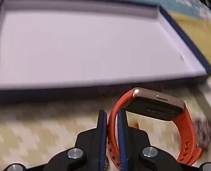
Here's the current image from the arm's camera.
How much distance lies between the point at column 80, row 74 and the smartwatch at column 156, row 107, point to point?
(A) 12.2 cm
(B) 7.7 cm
(A) 12.2 cm
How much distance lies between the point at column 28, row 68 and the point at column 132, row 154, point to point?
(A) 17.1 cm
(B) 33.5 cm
(A) 17.1 cm
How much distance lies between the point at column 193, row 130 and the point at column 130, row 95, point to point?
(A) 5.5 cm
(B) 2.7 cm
(A) 5.5 cm
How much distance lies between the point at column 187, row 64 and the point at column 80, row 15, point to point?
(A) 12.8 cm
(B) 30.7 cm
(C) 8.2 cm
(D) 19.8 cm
(D) 19.8 cm
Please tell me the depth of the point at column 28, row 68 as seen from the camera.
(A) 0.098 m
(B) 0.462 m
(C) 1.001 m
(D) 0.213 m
(D) 0.213 m
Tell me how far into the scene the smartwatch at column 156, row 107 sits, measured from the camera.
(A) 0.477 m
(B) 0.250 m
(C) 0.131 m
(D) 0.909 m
(C) 0.131 m
